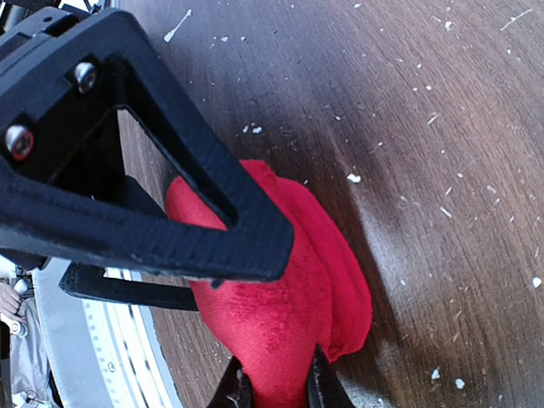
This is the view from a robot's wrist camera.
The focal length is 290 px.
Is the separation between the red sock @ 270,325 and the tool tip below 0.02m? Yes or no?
no
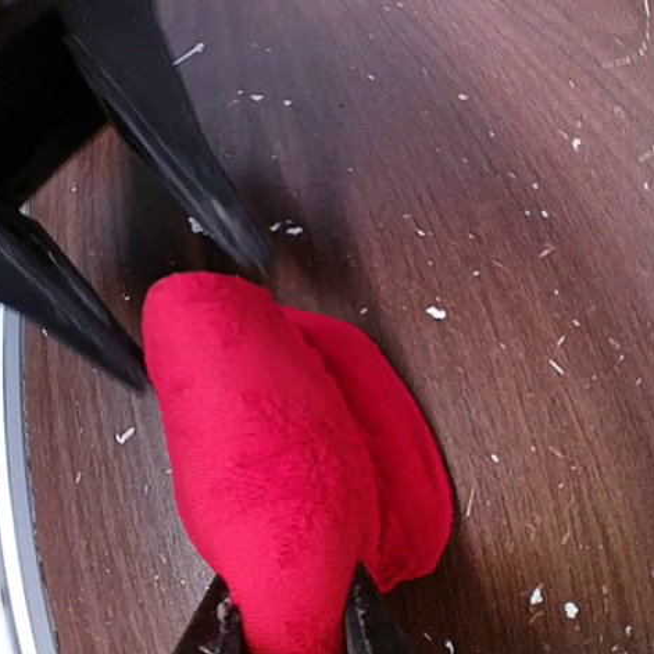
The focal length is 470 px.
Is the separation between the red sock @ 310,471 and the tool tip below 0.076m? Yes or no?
yes
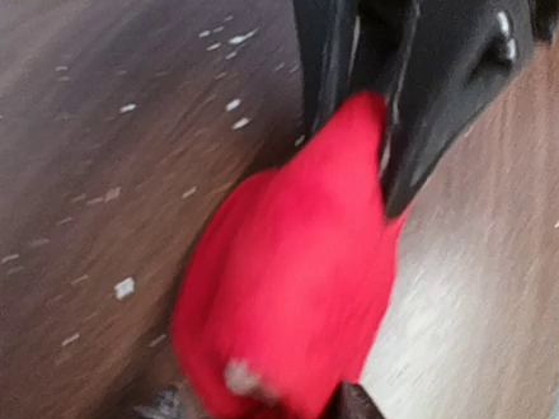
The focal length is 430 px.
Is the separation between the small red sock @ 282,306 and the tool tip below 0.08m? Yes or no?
yes
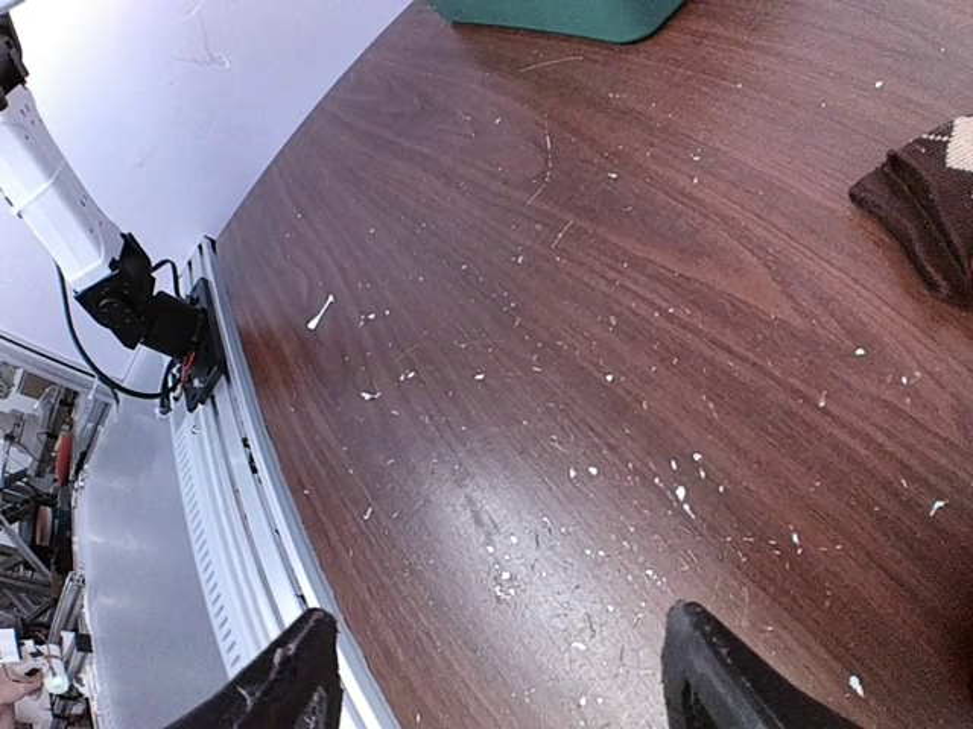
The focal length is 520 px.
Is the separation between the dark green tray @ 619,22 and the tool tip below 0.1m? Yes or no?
no
